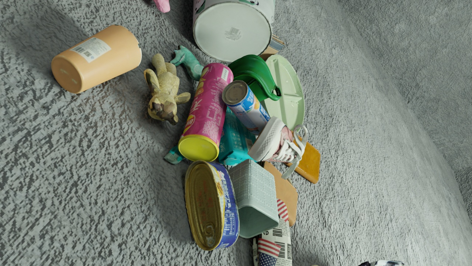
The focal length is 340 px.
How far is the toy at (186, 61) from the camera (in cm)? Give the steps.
Edges: (174, 51), (201, 71)
Actual size across the view ≈ 7.4 cm
Size in pixels = sqrt((201 - 174)^2 + (71 - 51)^2) = 34 px
Distance = focal length * actual size / size in pixels = 340 * 7.4 / 34 = 74.0 cm
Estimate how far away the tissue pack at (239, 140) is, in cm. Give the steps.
Edges: (231, 111), (221, 163)
Actual size across the view ≈ 11.4 cm
Size in pixels = sqrt((231 - 221)^2 + (163 - 111)^2) = 53 px
Distance = focal length * actual size / size in pixels = 340 * 11.4 / 53 = 73.1 cm
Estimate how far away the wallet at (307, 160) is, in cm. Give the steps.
Edges: (317, 149), (304, 178)
Actual size across the view ≈ 8.6 cm
Size in pixels = sqrt((317 - 304)^2 + (178 - 149)^2) = 32 px
Distance = focal length * actual size / size in pixels = 340 * 8.6 / 32 = 91.4 cm
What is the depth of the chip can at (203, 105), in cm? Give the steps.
Edges: (214, 62), (195, 161)
Actual size across the view ≈ 19.3 cm
Size in pixels = sqrt((214 - 195)^2 + (161 - 62)^2) = 101 px
Distance = focal length * actual size / size in pixels = 340 * 19.3 / 101 = 65.0 cm
